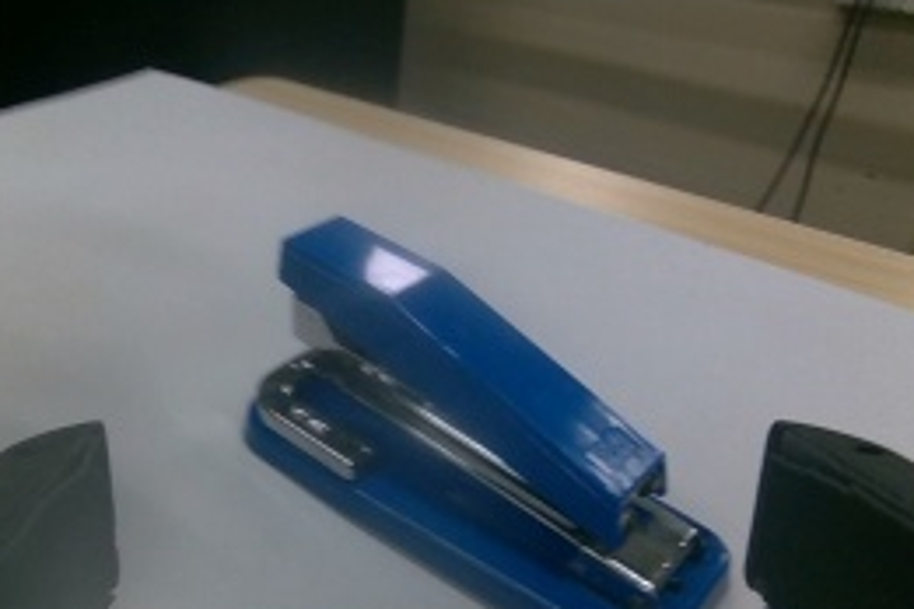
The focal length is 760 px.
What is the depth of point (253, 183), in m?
0.376
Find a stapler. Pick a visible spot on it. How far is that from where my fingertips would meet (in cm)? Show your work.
Where the fingertips would meet: pixel (423, 452), depth ≈ 11.2 cm
Stapler: pixel (428, 421), depth ≈ 19.4 cm
Ahead = object depth − fingertip depth = 19.4 − 11.2 = 8.2 cm
Right of the fingertips ≈ 0.8 cm
Down from the fingertips ≈ -0.3 cm
Straight-line distance = √(ahead² + right² + down²) = √(8.2² + 0.8² + (-0.3)²) = 8.2 cm
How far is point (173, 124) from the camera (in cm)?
44.1
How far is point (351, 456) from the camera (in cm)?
19.9
